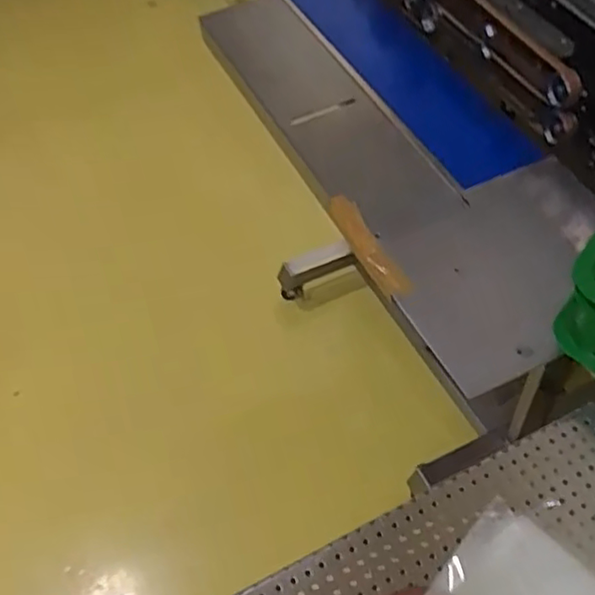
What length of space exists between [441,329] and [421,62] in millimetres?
559

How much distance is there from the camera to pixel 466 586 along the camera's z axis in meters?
0.483

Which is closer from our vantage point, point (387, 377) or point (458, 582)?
point (458, 582)

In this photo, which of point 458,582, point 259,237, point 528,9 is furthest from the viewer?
point 259,237

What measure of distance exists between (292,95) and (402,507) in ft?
2.672

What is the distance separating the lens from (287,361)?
2.049m

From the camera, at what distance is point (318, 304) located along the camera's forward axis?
6.124 feet

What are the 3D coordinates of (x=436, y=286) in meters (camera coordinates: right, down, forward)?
(0.181, -0.012, 0.838)

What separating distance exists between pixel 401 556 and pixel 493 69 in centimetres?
80.4

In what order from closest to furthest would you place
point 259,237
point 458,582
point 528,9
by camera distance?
point 458,582
point 528,9
point 259,237

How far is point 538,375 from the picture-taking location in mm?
1138

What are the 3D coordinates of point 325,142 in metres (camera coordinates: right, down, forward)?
(0.049, -0.239, 1.097)

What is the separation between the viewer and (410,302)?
0.855m

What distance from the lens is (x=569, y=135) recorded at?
93.0cm

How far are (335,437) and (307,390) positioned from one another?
0.178m

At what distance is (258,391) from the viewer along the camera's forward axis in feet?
7.439

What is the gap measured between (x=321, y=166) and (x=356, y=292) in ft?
2.451

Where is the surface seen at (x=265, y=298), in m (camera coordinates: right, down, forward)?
(-0.087, 0.013, 1.935)

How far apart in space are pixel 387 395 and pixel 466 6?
3.674 feet

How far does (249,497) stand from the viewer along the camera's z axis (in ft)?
8.120

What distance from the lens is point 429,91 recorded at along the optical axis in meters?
1.242

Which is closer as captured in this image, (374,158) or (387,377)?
(374,158)
